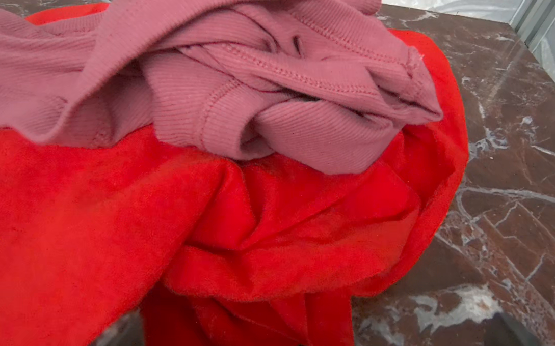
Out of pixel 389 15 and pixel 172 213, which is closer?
pixel 172 213

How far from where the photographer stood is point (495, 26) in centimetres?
38.5

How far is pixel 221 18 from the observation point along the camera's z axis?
0.131 metres

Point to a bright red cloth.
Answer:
[46, 248]

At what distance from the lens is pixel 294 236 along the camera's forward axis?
15.1 centimetres

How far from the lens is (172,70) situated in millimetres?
133

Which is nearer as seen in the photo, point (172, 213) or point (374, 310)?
point (172, 213)

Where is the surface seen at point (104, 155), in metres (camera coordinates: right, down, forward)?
(-0.065, -0.007, 0.138)

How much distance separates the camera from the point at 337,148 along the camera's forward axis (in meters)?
0.141

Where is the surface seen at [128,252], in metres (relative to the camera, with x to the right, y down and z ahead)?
(-0.045, 0.022, 0.114)

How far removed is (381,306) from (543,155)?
197 millimetres

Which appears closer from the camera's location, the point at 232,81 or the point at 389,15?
the point at 232,81

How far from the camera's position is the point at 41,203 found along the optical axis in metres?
0.130

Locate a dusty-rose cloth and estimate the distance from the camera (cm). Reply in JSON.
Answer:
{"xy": [205, 58], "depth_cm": 13.2}

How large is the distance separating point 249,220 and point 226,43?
6.5 centimetres

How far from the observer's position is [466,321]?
181mm

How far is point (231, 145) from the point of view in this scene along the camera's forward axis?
130mm

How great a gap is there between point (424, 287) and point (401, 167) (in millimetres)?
62
